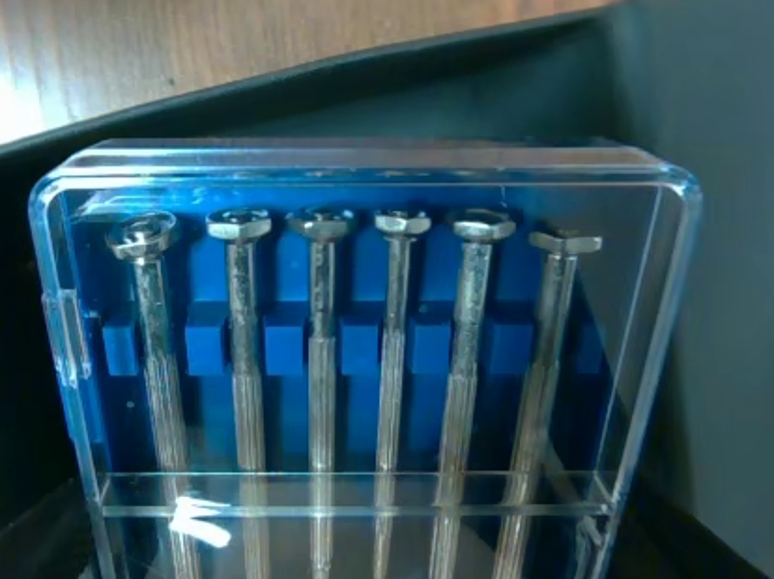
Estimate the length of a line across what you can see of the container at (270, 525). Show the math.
Physical size ≈ 7.1 cm
Edge pixels: (60, 383), (655, 383)
Apparent size = 655 − 60 = 595 px
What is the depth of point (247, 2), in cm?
20.8
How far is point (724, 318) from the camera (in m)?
0.263
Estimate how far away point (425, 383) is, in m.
0.075
